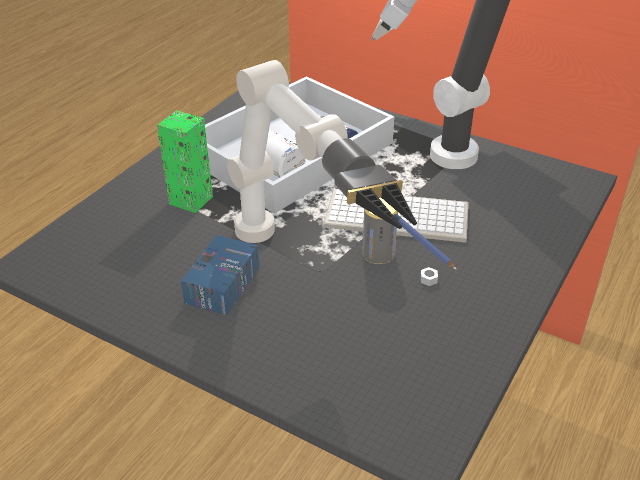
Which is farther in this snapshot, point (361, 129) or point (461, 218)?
point (361, 129)

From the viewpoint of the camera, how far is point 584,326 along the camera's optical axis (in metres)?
2.322

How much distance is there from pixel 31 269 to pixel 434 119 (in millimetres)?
1174

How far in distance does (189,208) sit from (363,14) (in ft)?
2.636

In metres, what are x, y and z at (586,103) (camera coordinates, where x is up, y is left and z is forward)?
(0.339, -0.663, 1.933)

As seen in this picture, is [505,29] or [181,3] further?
[181,3]

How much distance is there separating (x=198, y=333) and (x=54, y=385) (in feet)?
3.397

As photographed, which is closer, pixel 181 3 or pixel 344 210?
pixel 344 210

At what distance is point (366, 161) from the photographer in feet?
4.153

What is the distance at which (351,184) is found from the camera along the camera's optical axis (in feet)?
4.020

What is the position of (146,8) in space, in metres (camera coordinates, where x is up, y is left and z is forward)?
(1.310, 0.981, 4.397)

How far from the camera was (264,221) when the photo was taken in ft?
5.312

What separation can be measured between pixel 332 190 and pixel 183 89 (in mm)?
2088

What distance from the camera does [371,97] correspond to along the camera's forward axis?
226.6 cm

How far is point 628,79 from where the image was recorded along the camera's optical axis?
6.054ft

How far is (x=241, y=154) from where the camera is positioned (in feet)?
4.914

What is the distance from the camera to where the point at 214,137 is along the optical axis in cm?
187.4
